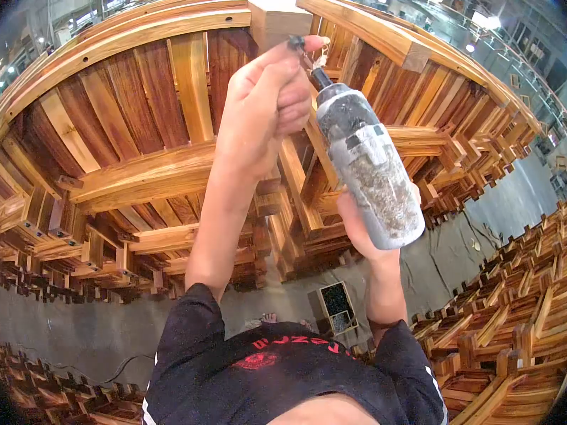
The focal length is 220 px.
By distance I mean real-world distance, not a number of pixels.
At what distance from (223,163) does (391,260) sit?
0.202 metres

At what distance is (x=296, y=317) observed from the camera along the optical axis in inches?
54.26

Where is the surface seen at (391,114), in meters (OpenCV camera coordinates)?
(0.269, -0.242, 0.455)

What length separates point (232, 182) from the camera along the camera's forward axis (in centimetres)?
18.9

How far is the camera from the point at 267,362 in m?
0.221

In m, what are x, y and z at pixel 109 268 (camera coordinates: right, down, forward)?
(-0.817, 0.270, 0.761)

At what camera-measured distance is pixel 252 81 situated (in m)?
0.157

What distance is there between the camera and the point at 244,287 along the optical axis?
4.786 feet

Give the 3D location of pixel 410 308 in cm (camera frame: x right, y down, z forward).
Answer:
(104.6, 80.5, 145.6)

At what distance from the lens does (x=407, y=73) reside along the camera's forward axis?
33.9cm

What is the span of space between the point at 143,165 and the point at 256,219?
13.29 inches

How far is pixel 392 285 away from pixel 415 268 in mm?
1716

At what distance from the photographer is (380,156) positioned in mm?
127

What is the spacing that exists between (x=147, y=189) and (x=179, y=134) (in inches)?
5.02

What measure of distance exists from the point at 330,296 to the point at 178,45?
60.35 inches

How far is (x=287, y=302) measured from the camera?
1.428m

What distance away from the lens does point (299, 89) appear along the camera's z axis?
0.516 ft
